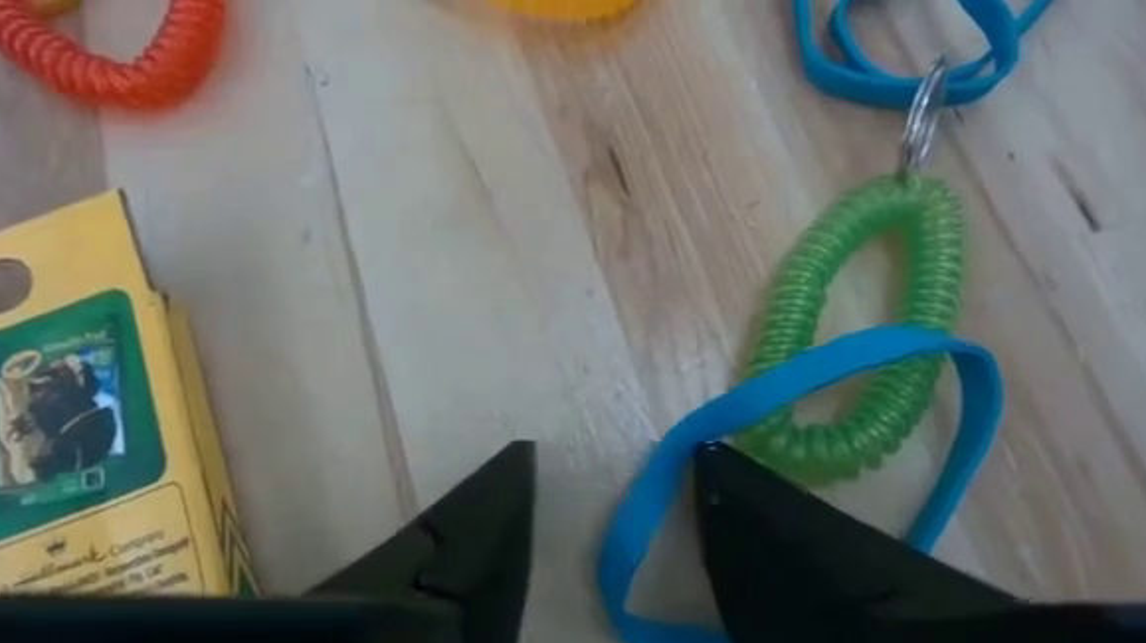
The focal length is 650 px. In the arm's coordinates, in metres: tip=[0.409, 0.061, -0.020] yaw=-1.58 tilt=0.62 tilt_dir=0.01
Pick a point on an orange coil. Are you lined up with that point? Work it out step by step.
Orange coil: at (151, 84)
Going straight down, the gripper lands at: (616, 465)
Error right in the image ≈ -0.090 m
Error up in the image ≈ 0.074 m
Image right, in the arm's axes = (cos(yaw), sin(yaw)) = (cos(-1.58), sin(-1.58)) = (-0.009, -1.000)
Image up, in the arm's axes = (-sin(yaw), cos(yaw)) = (1.000, -0.009)
Move = error right * image right + error up * image up = -0.090 * (-0.009, -1.000) + 0.074 * (1.000, -0.009) = (0.075, 0.089) m
New position = tip + move = (0.409, 0.061) + (0.075, 0.089) = (0.484, 0.150) m
Distance to move = sqrt(0.075^2 + 0.089^2) = 0.116 m
Lined up (within 0.02 m)? 0.116 >= 0.02, so no
